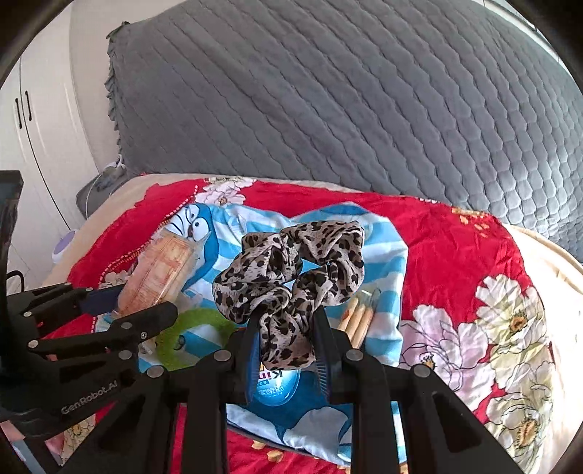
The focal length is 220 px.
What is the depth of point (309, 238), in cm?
12.5
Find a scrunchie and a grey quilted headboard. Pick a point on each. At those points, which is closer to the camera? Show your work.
Scrunchie: at (268, 262), depth ≈ 10.7 cm
Grey quilted headboard: at (434, 99), depth ≈ 28.1 cm
Comparison: 10.7 < 28.1
Answer: scrunchie
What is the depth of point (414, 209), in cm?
31.8
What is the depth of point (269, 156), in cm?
46.1
